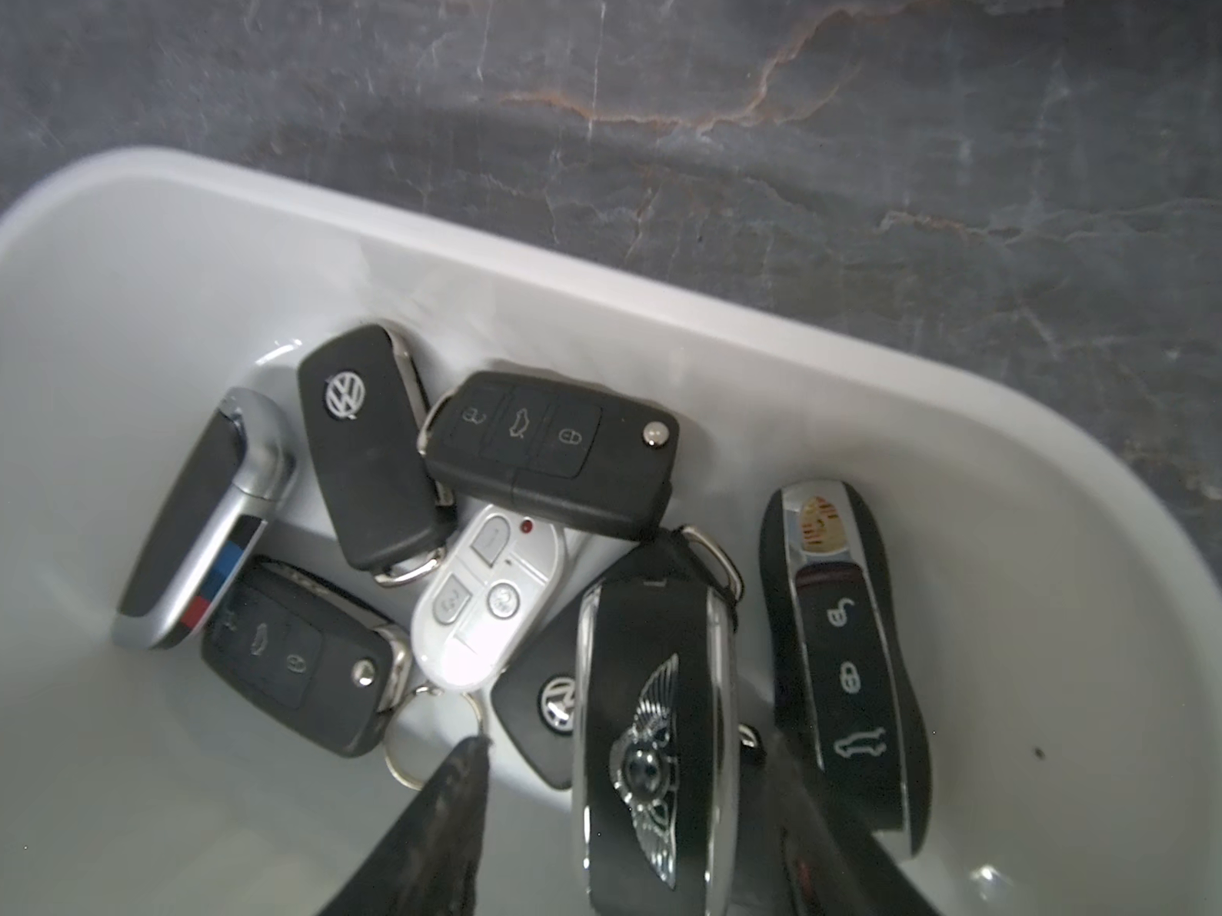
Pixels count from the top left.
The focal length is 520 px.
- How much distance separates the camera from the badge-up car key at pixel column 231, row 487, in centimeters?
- 14 cm
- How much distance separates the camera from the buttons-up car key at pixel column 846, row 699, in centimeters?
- 11 cm
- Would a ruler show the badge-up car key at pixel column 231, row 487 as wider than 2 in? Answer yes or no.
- No
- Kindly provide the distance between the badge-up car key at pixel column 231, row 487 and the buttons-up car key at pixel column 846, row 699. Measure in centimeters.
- 17 cm
